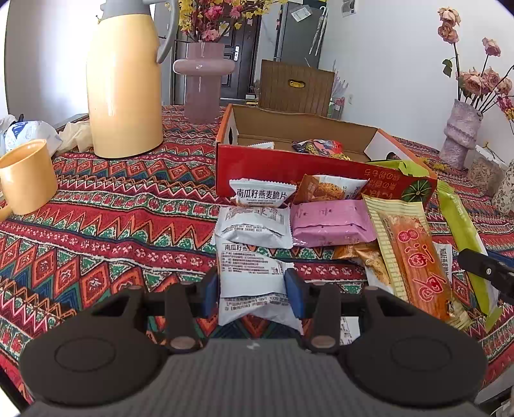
When the green packet @ (457, 222) is dragged toward the photo's centre, which side of it leads, left or right?
=> left
As the camera sees it, on which side, right or left, is the white foil snack packet @ (250, 191) free to be touched without a sideways swipe also catching the green packet @ (457, 222)?
=> left
Zoomed in at the top of this image and scrolling down, which of the grey handle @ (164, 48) or the green packet @ (457, 222) comes into view first?
=> the grey handle
Would nudging the camera leftward bring the red patterned woven cloth @ (136, 220) closer to the middle of the view?
=> yes
